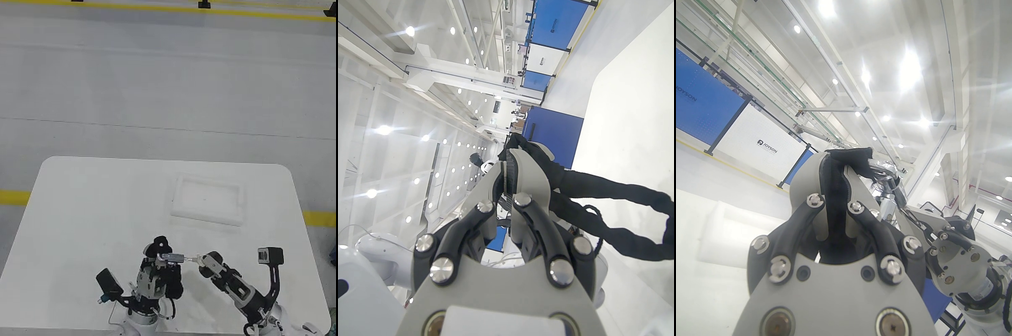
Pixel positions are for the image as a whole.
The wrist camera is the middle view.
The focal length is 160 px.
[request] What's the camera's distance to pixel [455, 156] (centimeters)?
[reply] Roughly 608.8 centimeters
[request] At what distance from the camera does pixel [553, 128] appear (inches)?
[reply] Roughly 48.0 inches
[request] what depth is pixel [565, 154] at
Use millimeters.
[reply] Roughly 1216 millimeters
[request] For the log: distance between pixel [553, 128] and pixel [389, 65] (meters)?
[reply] Roughly 3.195 meters
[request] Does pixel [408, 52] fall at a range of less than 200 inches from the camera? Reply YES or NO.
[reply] YES
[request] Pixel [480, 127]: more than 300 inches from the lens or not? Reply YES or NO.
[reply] NO
